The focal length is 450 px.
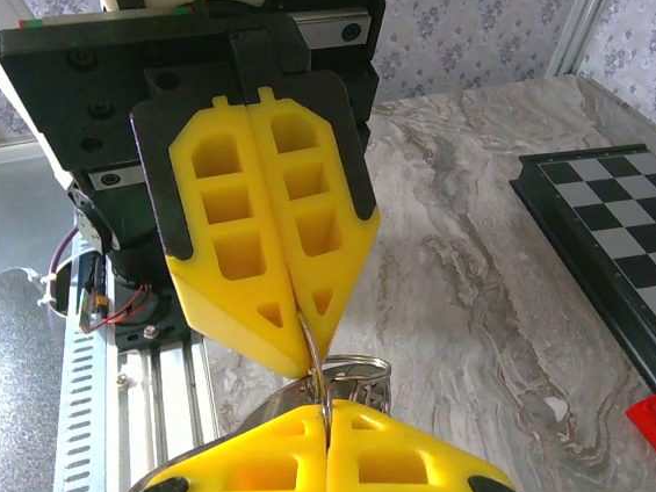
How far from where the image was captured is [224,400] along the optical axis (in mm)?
396

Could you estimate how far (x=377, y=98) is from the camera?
2.639 feet

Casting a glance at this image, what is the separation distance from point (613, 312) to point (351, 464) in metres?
0.475

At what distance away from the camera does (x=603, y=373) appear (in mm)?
422

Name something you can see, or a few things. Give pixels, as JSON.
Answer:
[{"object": "thin keyring", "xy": [312, 355]}]

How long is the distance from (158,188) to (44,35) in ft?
0.161

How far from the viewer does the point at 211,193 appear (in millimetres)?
103

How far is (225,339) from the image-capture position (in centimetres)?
10.9

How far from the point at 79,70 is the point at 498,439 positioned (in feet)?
1.298

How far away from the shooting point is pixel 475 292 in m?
0.483

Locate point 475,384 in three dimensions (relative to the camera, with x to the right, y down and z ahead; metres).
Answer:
(0.135, 0.127, 0.412)

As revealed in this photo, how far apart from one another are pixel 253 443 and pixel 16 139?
753 mm

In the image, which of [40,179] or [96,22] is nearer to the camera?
[96,22]

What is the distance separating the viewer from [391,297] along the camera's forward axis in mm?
478

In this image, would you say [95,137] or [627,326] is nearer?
[95,137]

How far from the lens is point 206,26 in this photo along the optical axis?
0.118 meters

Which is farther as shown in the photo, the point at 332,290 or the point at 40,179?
the point at 40,179

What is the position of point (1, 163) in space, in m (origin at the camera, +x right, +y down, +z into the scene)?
(-0.452, -0.115, 0.618)
